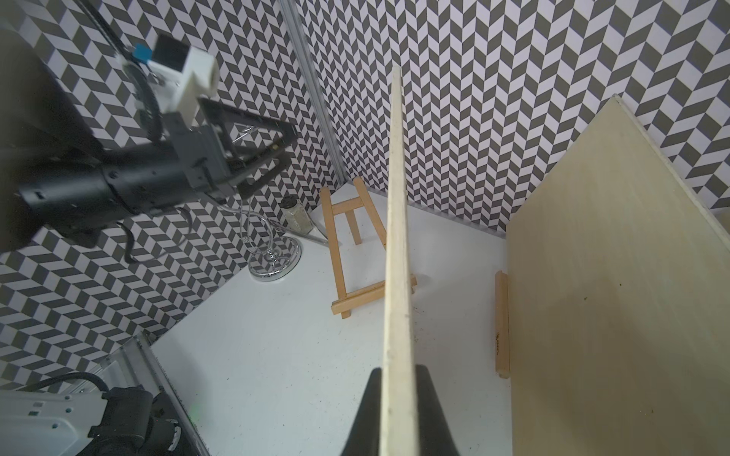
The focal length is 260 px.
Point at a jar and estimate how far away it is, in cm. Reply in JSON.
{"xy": [295, 212], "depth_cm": 76.7}
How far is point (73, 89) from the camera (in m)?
0.47
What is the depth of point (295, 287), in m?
0.65
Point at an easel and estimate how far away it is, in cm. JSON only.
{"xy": [366, 295], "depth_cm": 54.8}
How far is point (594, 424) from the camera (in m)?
0.24
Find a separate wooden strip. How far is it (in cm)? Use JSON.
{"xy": [500, 277], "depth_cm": 54.3}
